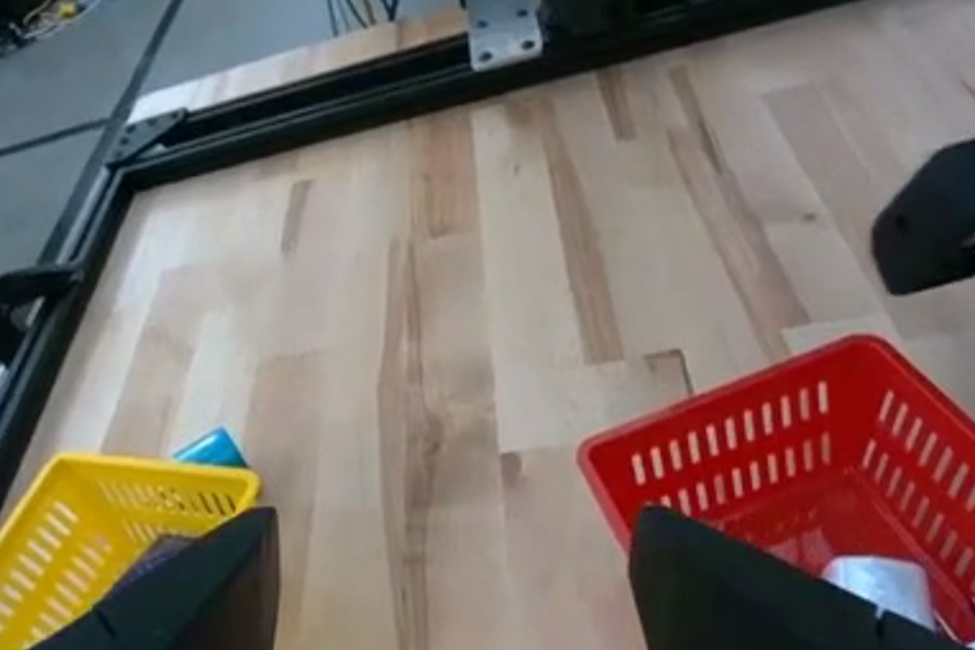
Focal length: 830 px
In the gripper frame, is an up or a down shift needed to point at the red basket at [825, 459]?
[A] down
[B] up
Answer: A
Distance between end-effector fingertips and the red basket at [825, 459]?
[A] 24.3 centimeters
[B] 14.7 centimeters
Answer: A
